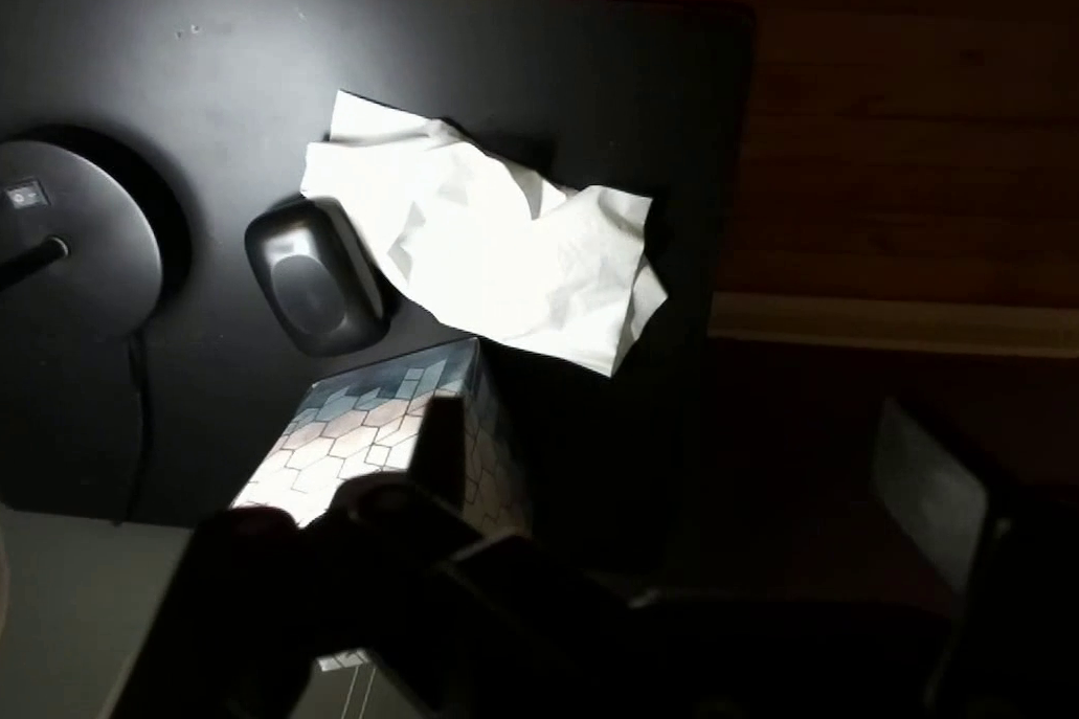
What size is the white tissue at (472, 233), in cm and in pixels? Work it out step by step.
Physical size ≈ 20.6 cm
Endpoints: (306, 171), (661, 304)
Size in the image = √((661 − 306)² + (304 − 171)²) = 379 px
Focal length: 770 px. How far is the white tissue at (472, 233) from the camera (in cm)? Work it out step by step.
Depth = focal length × physical size / size in the image = 770 × 20.6 / 379 = 41.9 cm
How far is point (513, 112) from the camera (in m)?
0.390
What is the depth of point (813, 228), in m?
1.089
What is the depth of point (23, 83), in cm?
40.5
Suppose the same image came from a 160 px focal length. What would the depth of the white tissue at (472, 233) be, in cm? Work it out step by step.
Depth = focal length × physical size / size in the image = 160 × 20.6 / 379 = 8.7 cm
